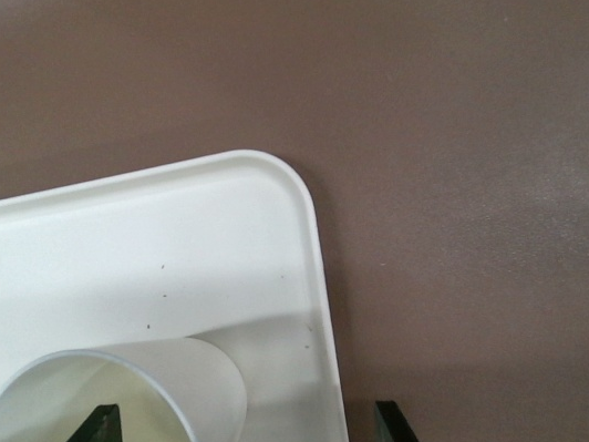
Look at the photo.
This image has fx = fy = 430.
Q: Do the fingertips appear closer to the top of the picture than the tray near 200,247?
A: no
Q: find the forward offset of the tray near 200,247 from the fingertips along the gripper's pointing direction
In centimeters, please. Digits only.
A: 5
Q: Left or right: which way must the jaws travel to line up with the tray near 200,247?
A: left
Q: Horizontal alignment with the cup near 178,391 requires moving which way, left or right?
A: left
